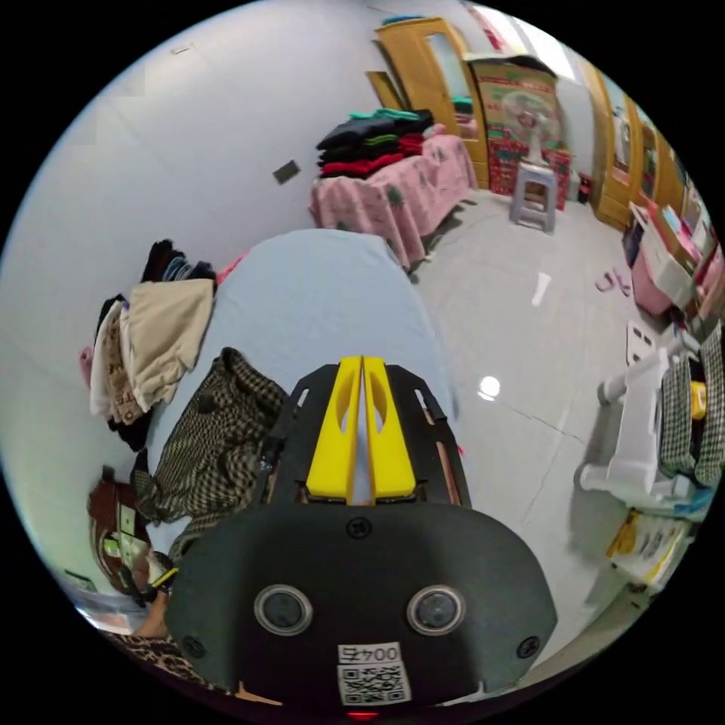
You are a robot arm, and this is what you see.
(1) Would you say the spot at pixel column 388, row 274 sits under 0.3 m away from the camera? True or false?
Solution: false
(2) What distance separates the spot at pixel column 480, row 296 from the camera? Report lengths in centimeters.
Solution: 133.6 cm
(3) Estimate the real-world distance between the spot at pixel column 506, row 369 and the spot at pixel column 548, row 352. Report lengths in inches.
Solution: 12.5 in
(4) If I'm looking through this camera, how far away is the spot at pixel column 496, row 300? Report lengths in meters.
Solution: 1.272 m
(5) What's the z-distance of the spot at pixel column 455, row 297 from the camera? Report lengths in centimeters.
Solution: 141.8 cm
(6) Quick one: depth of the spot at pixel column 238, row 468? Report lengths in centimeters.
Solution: 35.9 cm
